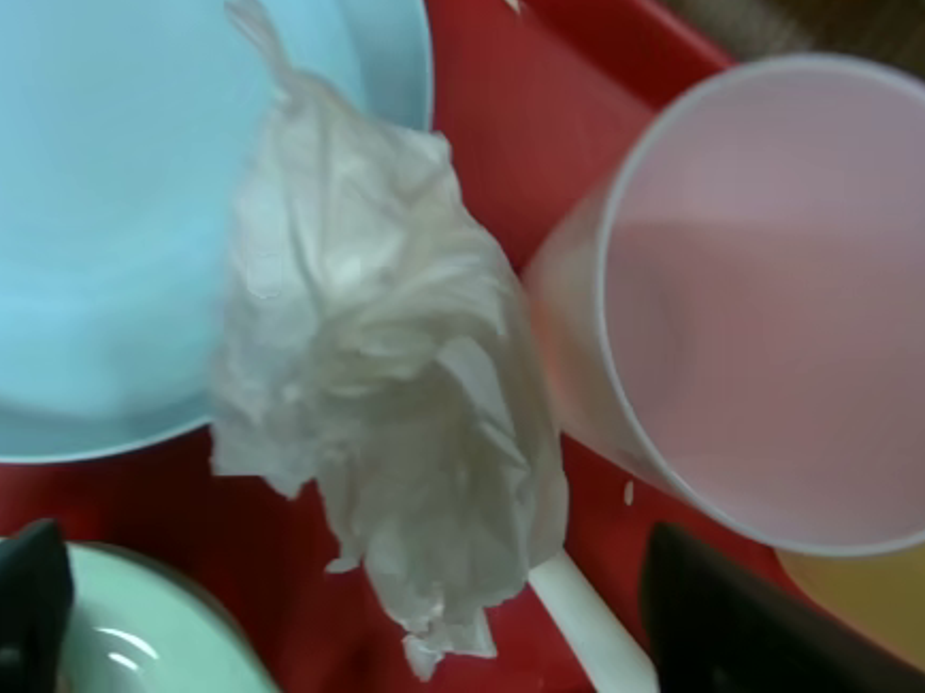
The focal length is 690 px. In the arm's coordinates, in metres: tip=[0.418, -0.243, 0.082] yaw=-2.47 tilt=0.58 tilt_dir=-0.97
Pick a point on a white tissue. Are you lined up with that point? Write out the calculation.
White tissue: at (382, 401)
Where the gripper would land: (349, 515)
Error right in the picture: about 0.005 m
Error up in the picture: about 0.021 m
Picture right, in the arm's axes = (cos(yaw), sin(yaw)) = (cos(-2.47), sin(-2.47)) = (-0.783, -0.622)
Picture up, in the arm's axes = (-sin(yaw), cos(yaw)) = (0.622, -0.783)
Move = error right * picture right + error up * picture up = 0.005 * (-0.783, -0.622) + 0.021 * (0.622, -0.783) = (0.009, -0.020) m
Goal = tip + move = (0.418, -0.243) + (0.009, -0.020) = (0.427, -0.263) m
Distance to move = sqrt(0.009^2 + (-0.020)^2) = 0.022 m
Lined up (within 0.02 m)? 0.022 >= 0.02, so no
